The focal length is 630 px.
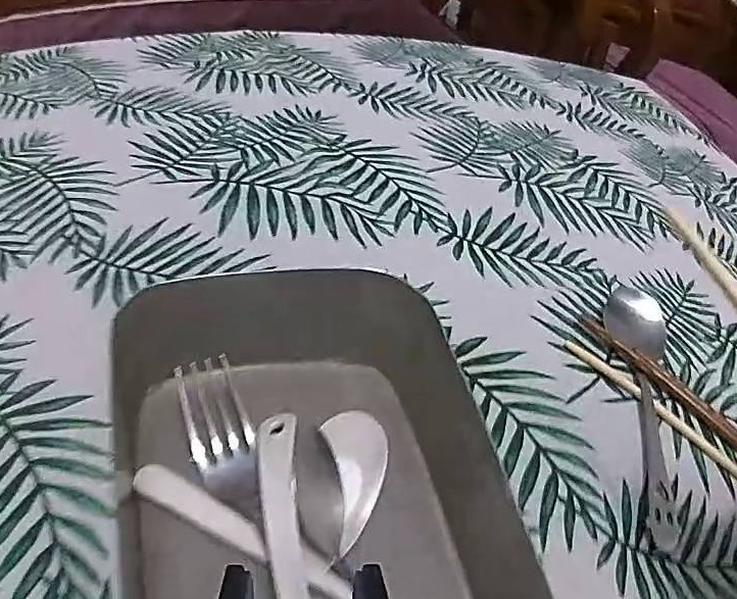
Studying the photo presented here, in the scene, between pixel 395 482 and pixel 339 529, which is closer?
pixel 339 529

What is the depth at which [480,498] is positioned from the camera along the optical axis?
8.29 inches

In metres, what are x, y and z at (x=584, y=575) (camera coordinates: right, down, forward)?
(0.091, 0.108, 0.228)

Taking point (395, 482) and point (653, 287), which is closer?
point (395, 482)

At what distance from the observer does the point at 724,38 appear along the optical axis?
54.85 inches

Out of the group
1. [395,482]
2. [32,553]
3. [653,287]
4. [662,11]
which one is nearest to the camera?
[32,553]

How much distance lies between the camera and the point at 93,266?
0.314m

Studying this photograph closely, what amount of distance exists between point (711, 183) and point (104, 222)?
55.4 centimetres

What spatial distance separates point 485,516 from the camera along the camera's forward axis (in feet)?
0.681

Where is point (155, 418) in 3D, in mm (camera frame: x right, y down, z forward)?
(-88, 48, 245)

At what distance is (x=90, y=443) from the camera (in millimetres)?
235

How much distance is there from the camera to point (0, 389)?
0.246 meters

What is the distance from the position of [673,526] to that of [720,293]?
0.229 m

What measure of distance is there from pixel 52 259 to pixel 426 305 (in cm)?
20.8

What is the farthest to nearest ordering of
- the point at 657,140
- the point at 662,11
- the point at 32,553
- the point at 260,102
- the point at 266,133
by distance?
the point at 662,11
the point at 657,140
the point at 260,102
the point at 266,133
the point at 32,553

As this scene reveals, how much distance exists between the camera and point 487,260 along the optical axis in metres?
0.373

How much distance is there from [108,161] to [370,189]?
176mm

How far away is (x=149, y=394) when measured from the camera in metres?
0.251

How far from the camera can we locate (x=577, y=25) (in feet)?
2.575

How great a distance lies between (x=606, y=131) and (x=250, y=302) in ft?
1.569

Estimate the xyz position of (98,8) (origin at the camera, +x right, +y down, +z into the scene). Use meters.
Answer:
(-0.474, -0.568, 1.008)

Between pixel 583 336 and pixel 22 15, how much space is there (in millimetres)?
1145

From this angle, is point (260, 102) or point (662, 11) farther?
point (662, 11)
